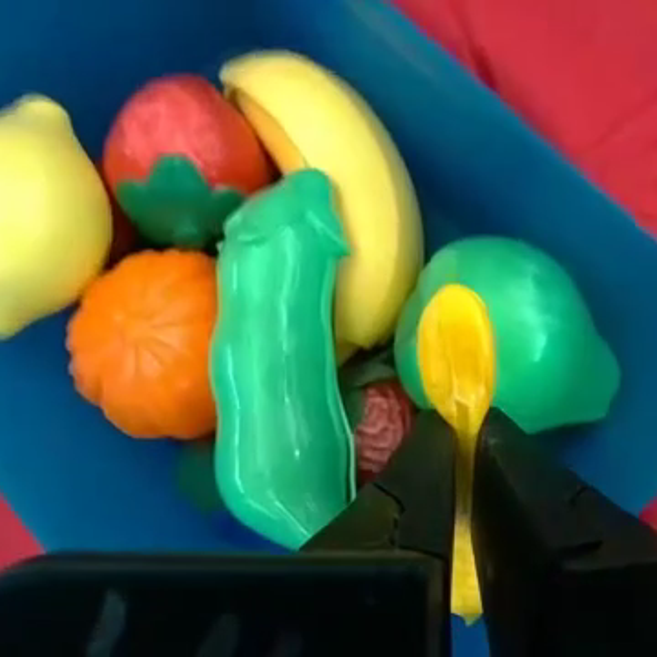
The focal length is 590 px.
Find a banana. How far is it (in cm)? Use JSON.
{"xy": [322, 134], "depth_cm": 15.5}
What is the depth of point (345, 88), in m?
0.161
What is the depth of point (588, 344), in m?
0.135
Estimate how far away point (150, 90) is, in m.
0.154
